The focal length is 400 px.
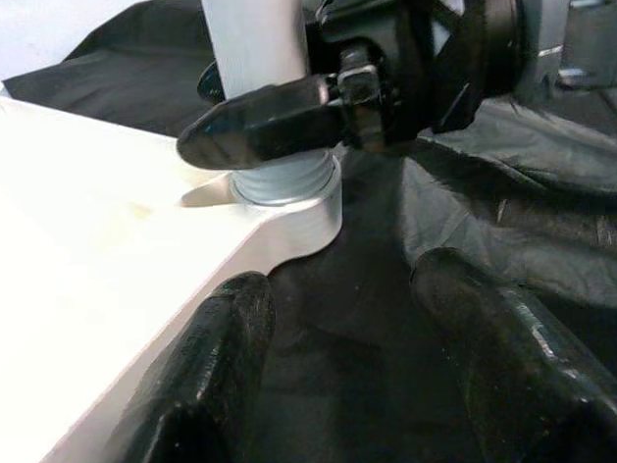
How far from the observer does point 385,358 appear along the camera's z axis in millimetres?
157

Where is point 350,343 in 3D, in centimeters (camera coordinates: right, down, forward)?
(1.8, 4.7, 16.7)

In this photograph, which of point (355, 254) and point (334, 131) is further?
point (355, 254)

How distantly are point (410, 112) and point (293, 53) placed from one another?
47 millimetres

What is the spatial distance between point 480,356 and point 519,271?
0.13 m

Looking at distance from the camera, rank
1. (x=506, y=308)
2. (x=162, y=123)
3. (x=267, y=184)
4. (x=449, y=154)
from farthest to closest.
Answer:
(x=162, y=123) > (x=449, y=154) > (x=267, y=184) > (x=506, y=308)

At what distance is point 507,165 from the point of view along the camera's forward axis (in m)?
0.23

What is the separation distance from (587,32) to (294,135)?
9.5 cm

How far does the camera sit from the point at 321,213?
0.636 ft

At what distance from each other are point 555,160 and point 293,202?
0.16 meters

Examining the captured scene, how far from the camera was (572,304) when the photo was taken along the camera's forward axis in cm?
16.4

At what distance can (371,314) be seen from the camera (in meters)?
0.18

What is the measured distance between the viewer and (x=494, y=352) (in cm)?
6.7

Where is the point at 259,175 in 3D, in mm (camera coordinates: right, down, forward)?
(-22, -25, 176)

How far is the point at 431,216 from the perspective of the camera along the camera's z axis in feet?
0.70

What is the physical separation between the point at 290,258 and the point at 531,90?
128mm

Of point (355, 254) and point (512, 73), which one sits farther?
point (355, 254)

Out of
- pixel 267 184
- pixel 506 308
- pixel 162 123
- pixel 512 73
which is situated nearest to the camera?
pixel 506 308

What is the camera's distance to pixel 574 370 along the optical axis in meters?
0.06

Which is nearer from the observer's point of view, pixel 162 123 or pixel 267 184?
pixel 267 184

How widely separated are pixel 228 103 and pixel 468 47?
0.08 meters

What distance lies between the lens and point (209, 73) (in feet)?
0.59

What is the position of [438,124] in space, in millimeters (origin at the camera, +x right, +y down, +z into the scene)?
(46, -38, 139)
